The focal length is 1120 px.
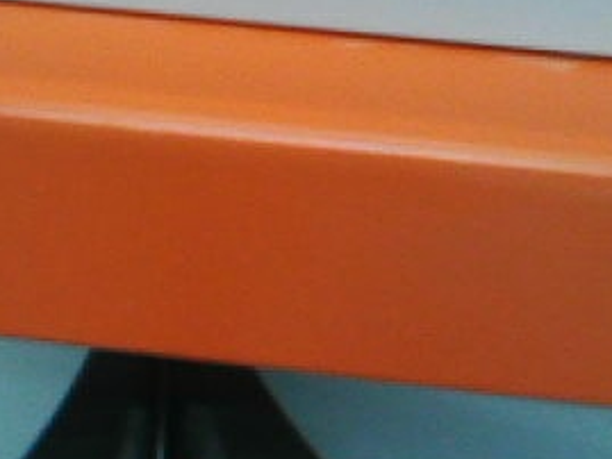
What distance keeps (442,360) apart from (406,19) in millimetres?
28

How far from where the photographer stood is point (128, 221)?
0.082 m

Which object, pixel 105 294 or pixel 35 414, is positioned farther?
pixel 35 414

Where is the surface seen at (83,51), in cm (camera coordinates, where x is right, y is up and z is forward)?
(-1.8, 1.4, 8.8)

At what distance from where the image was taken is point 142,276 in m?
0.082

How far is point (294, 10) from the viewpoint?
9.4cm

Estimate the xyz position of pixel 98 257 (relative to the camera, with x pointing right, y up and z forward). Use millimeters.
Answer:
(-15, -2, 82)

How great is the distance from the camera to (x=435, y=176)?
0.081m

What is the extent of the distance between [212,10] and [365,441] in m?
0.070

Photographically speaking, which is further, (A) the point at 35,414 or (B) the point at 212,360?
(A) the point at 35,414

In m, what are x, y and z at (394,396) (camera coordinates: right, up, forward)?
(0.011, -0.020, 0.142)

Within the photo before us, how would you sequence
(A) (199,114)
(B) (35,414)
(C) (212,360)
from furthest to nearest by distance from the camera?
(B) (35,414)
(C) (212,360)
(A) (199,114)

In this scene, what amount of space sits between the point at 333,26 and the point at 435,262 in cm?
2.4

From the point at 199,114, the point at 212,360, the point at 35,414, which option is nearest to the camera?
the point at 199,114

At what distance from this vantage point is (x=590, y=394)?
0.283ft

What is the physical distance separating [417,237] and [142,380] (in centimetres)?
3.2

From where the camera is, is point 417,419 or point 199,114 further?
point 417,419

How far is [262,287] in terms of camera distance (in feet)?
0.270

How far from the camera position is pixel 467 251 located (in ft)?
0.274

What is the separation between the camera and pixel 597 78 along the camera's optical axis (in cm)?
9.3

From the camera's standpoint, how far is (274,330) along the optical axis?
0.083 m

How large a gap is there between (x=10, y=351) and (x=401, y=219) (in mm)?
73

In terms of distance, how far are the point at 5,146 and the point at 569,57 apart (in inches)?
1.86
